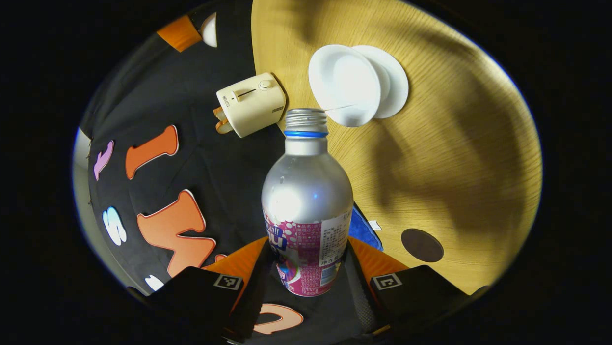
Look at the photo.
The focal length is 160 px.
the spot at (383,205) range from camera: 0.226 metres
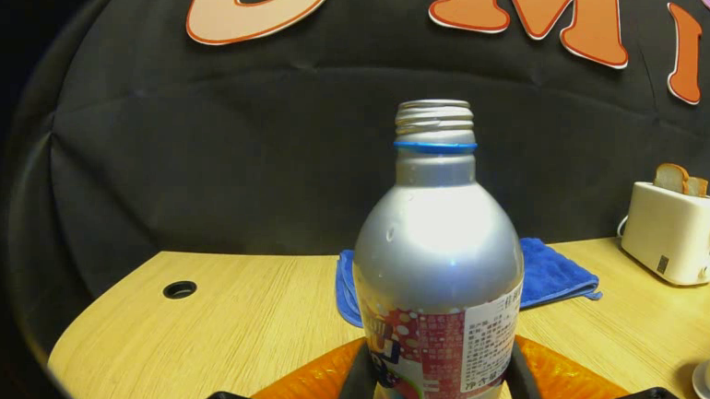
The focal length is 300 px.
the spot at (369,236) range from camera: 0.092 metres
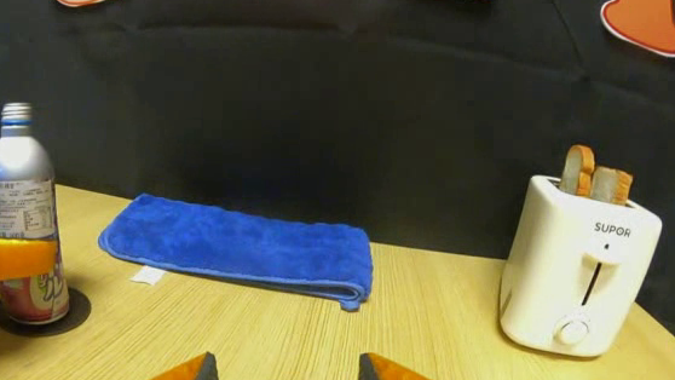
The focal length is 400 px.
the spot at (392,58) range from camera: 0.463 metres
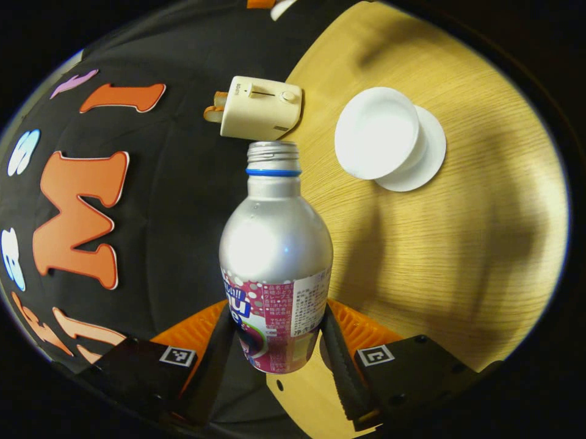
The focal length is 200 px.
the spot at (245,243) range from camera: 0.083 metres
